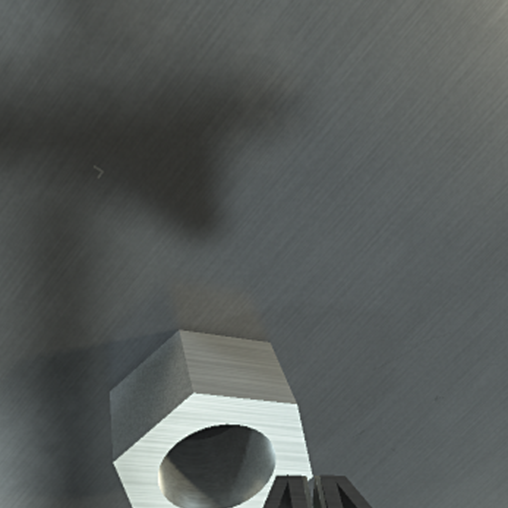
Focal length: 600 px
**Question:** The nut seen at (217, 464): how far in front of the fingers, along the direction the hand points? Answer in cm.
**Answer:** About 3.1 cm, forward only.

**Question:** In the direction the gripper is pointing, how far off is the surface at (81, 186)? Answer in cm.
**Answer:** The surface at (81, 186) is 2.9 cm ahead.

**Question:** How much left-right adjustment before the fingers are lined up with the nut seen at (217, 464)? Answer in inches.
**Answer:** About 0.5 in to the left, I think.

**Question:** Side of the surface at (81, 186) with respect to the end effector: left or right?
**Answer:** Going by the photo, left.

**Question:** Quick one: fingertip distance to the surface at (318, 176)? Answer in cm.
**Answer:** The gap is 4.9 cm.

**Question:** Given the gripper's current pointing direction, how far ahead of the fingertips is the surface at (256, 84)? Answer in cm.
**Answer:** Around 3.3 cm forward.

